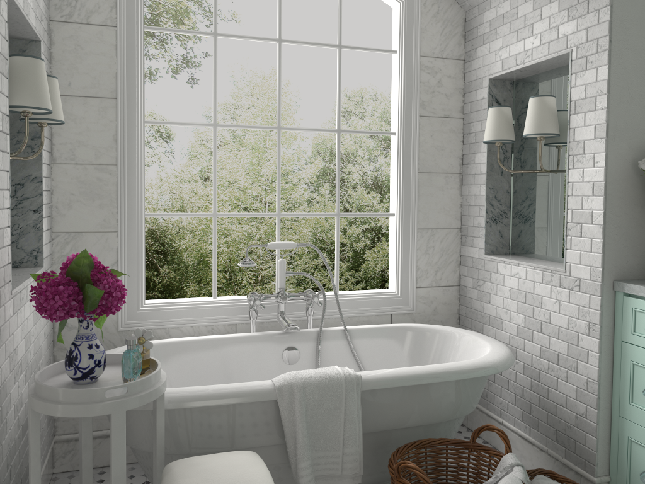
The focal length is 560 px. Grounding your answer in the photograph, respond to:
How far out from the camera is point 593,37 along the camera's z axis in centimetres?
263

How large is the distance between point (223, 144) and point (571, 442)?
6.52m

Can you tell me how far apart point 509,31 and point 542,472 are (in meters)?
2.36

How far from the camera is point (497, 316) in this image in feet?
11.0

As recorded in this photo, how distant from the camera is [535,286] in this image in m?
3.03

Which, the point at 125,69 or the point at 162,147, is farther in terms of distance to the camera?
the point at 162,147

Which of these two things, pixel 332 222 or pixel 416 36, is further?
pixel 332 222

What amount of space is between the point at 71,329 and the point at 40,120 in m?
1.14

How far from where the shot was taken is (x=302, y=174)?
866 cm

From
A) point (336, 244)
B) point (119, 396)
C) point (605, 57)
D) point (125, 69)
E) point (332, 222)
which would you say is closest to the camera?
point (119, 396)

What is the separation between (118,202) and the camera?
3065 millimetres

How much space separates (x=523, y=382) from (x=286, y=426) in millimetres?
1561

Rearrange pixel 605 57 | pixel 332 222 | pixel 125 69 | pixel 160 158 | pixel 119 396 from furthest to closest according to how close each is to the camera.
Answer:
pixel 332 222, pixel 160 158, pixel 125 69, pixel 605 57, pixel 119 396

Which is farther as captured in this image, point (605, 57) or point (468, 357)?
point (468, 357)

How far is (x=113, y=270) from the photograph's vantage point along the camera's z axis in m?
1.99

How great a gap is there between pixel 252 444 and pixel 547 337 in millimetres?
1630

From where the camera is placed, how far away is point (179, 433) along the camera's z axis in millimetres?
2227

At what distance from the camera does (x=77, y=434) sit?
3050 mm

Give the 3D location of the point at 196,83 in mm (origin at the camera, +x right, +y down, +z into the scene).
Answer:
(-1827, -1962, 8116)

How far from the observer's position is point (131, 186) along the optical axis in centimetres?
309

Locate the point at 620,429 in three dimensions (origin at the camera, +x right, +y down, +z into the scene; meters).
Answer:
(1.38, 0.98, 2.59)

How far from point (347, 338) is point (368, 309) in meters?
0.40

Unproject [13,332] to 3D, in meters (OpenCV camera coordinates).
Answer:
(-1.17, 0.43, 2.11)
